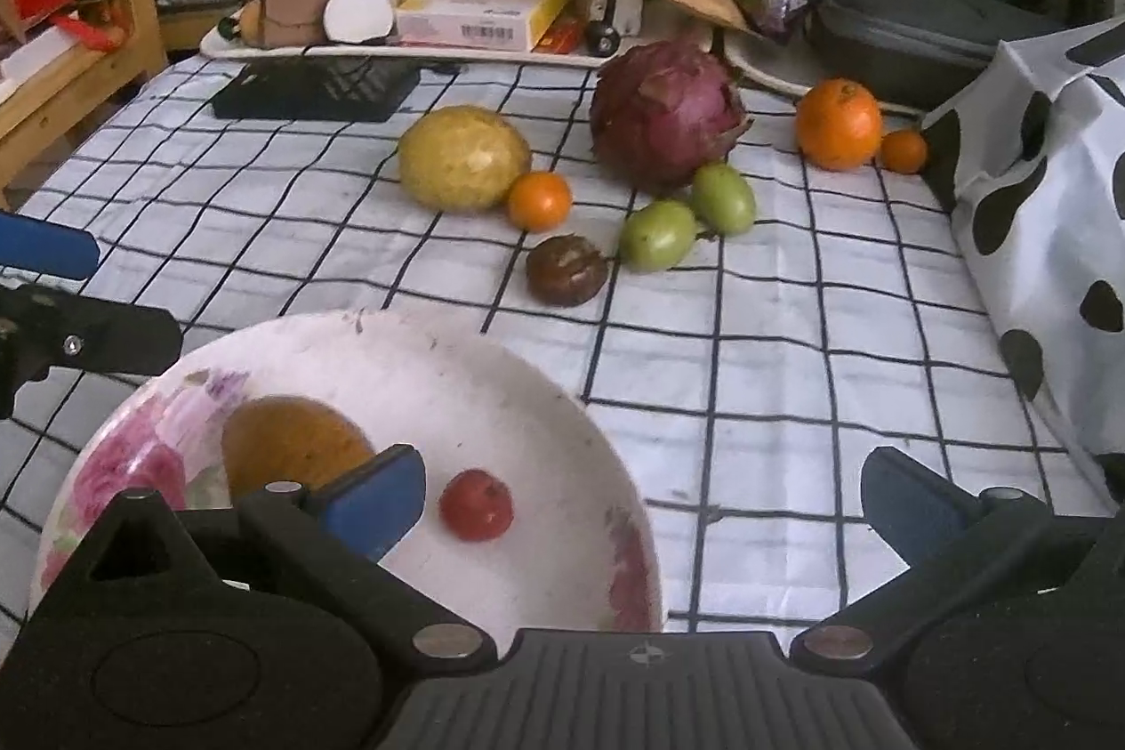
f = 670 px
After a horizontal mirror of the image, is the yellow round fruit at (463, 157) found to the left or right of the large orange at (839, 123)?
right
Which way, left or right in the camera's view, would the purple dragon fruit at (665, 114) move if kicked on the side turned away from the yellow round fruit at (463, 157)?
left
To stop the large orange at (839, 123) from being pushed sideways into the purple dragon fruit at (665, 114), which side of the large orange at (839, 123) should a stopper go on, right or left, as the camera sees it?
left
